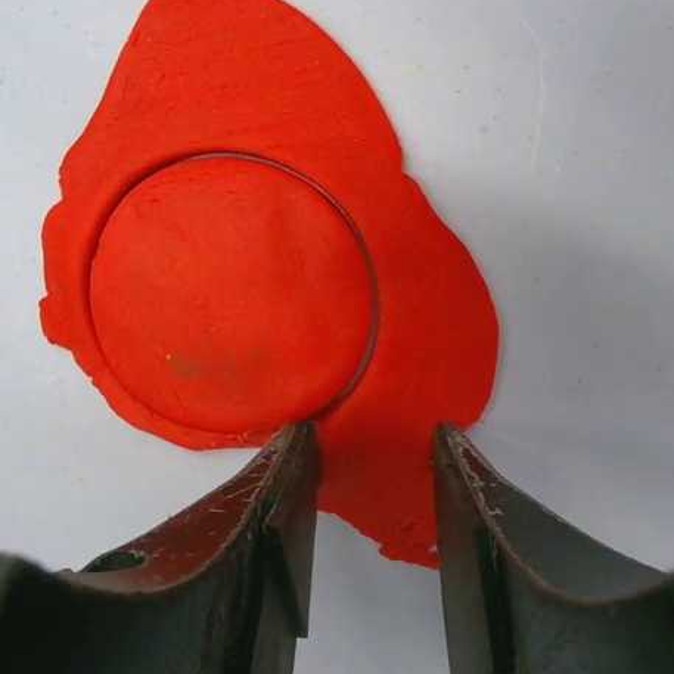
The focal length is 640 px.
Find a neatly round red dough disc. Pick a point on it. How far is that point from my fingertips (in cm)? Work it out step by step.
Where the fingertips would meet: at (372, 440), depth ≈ 14.9 cm
Neatly round red dough disc: at (230, 282), depth ≈ 14.2 cm
Ahead = object depth − fingertip depth = 14.2 − 14.9 = -0.7 cm
Right of the fingertips ≈ -3.1 cm
Down from the fingertips ≈ -3.6 cm
Distance = √(ahead² + right² + down²) = √((-0.7)² + (-3.1)² + (-3.6)²) = 4.8 cm
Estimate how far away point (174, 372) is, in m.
0.147
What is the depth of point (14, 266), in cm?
14.7
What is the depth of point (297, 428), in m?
0.141
